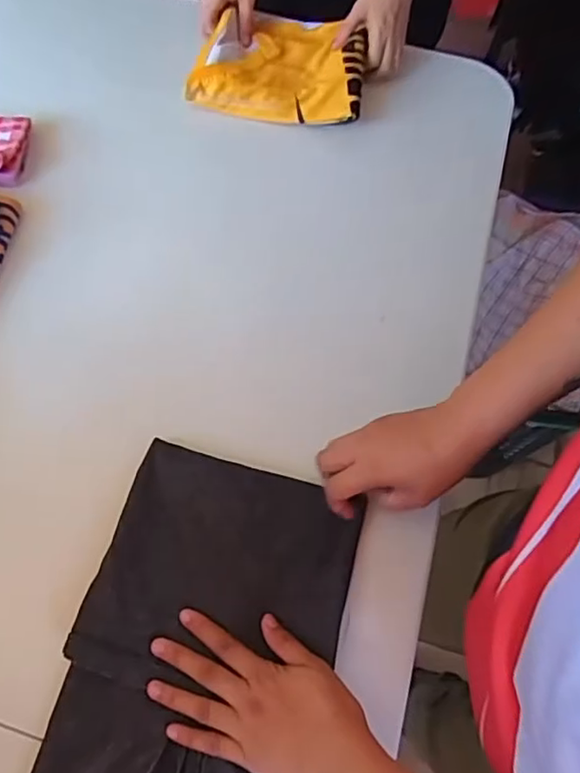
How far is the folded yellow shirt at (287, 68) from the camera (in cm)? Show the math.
Opposite edges: (190, 70), (362, 90)
Physical span: about 21.7 cm
Apparent span = sqrt((362 - 190)^2 + (90 - 70)^2) = 173 px
Focal length: about 590 px
Distance = focal length * physical span / apparent span = 590 * 21.7 / 173 = 74.0 cm
